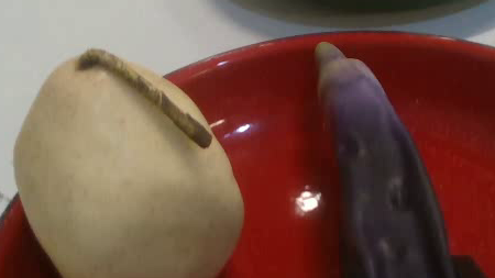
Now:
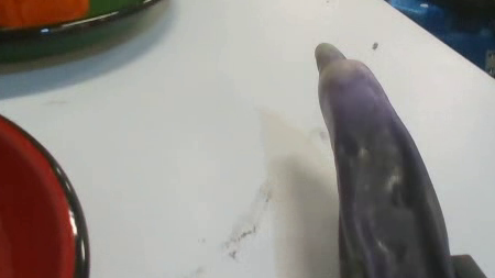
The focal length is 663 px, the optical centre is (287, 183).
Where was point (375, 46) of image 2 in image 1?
out of view
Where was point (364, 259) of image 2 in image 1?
moved
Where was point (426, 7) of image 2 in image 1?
out of view
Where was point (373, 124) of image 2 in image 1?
moved
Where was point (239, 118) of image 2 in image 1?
out of view
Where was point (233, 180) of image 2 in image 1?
out of view
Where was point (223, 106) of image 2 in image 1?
out of view
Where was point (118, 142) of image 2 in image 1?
out of view
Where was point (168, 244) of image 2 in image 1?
out of view
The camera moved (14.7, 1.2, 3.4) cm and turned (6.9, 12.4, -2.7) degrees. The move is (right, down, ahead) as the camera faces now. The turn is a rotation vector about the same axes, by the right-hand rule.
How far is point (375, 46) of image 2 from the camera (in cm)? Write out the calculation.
Same point in image 1: out of view, so can't triangulate
Estimated depth: about 40.6 cm
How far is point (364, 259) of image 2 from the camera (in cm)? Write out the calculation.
Same point in image 1: it moved, so can't triangulate
Estimated depth: about 17.6 cm
